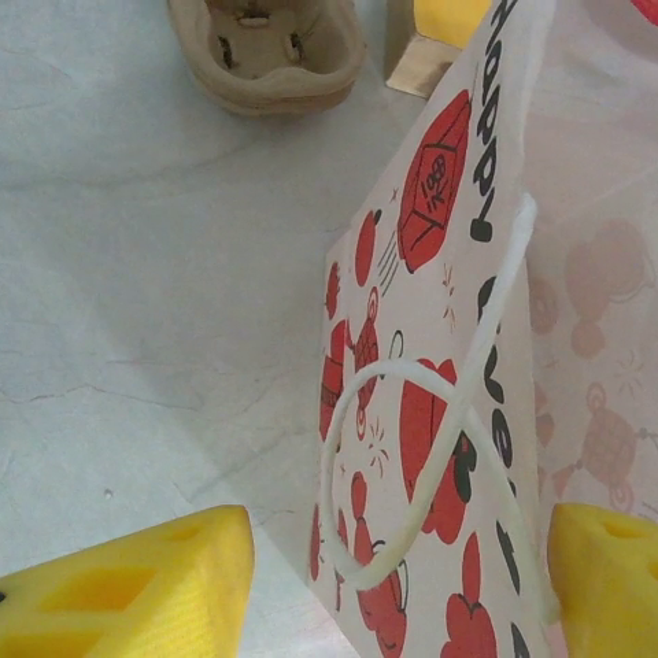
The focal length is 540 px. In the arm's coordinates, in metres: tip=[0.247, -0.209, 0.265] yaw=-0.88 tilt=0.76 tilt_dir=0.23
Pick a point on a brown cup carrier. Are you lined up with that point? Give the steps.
Brown cup carrier: pixel (267, 55)
Going straight down, the gripper lands at: (234, 471)
Gap right in the picture ≈ 0.002 m
Gap up in the picture ≈ 0.260 m
Picture right, in the arm's axes = (cos(yaw), sin(yaw)) = (cos(-0.88), sin(-0.88)) = (0.637, -0.771)
Picture up, in the arm's axes = (-sin(yaw), cos(yaw)) = (0.771, 0.637)
Move = gap right × picture right + gap up × picture up = 0.002 × (0.637, -0.771) + 0.260 × (0.771, 0.637) = (0.202, 0.164) m
Target = tip + move = (0.247, -0.209) + (0.202, 0.164) = (0.449, -0.045) m
Length of the move = √(0.202² + 0.164²) = 0.260 m
Lined up (within 0.02 m)? 0.260 ≥ 0.02, so no
